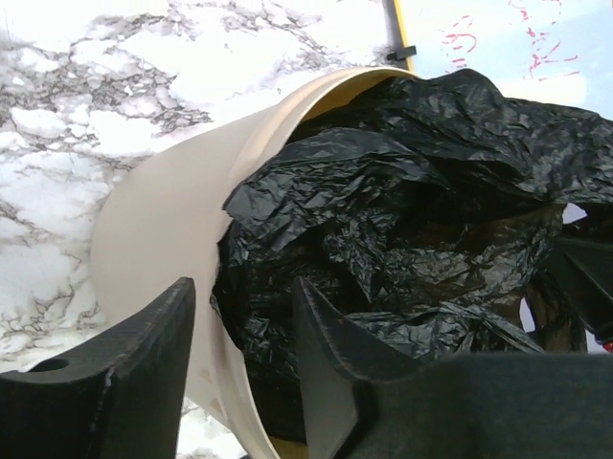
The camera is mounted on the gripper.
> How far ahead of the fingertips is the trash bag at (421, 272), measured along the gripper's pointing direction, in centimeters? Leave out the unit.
5.4
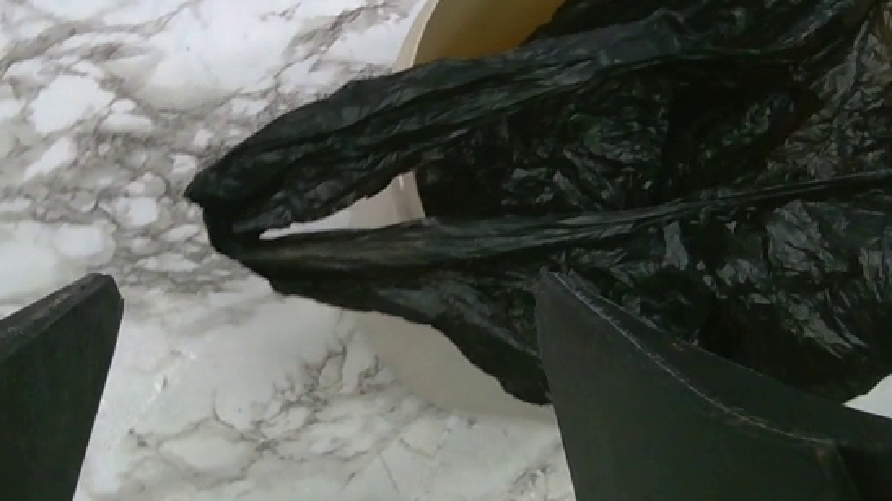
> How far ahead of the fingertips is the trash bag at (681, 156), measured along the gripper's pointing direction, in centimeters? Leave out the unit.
10.4
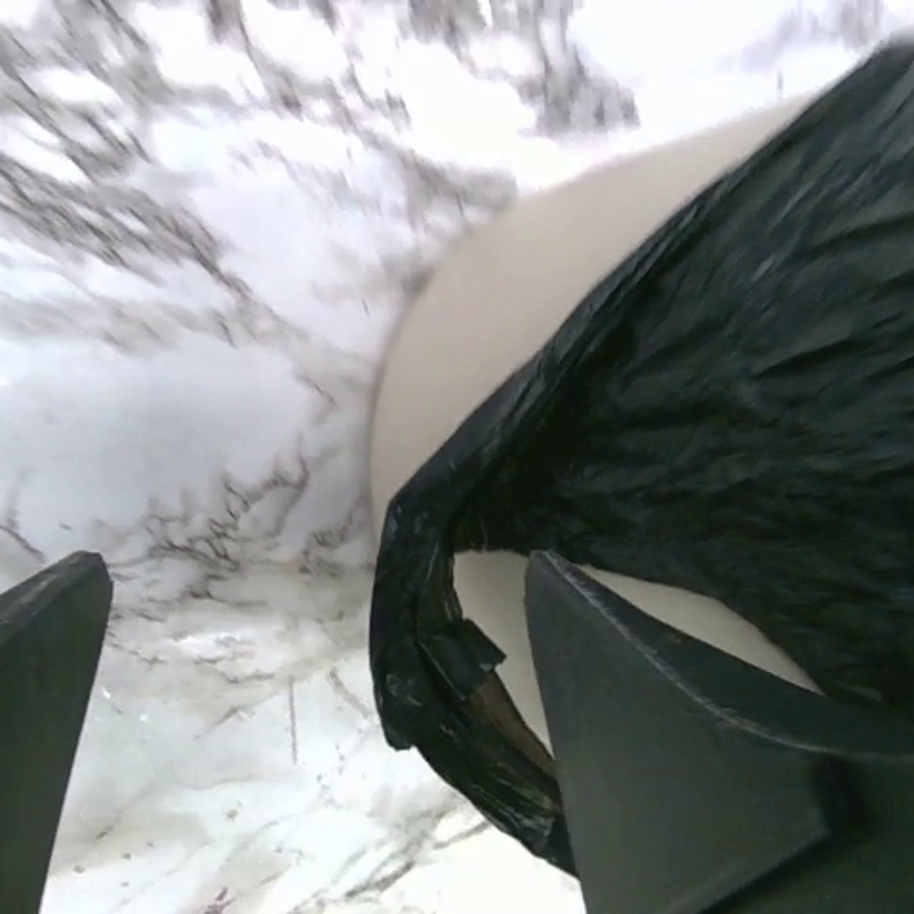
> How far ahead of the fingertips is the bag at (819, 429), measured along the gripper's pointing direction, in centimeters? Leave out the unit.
0.7
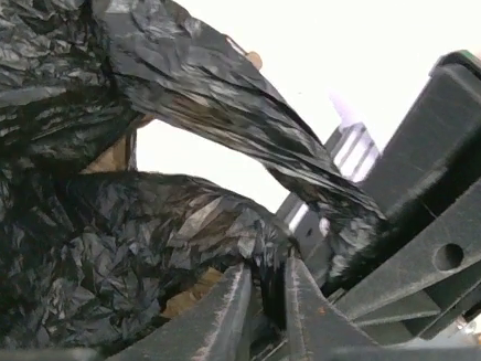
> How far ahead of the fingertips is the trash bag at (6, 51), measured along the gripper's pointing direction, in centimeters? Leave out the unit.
5.4
